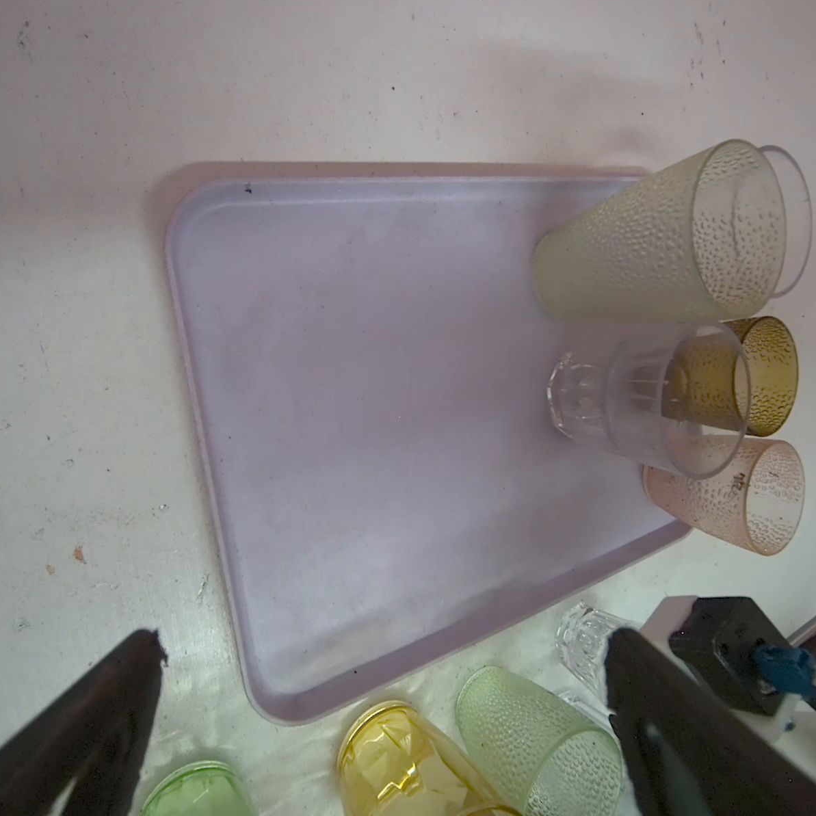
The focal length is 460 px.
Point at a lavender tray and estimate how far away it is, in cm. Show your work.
Location: (361, 422)
Endpoints: (397, 171), (482, 638)
Span in pixels = √((482 - 397)² + (638 - 171)²) = 475 px
Real span ≈ 27.6 cm
Distance from the camera = focal length × real span / span in pixels = 460 × 27.6 / 475 = 26.7 cm
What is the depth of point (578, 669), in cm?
34.6
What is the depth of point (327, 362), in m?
0.26
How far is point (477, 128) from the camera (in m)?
0.29
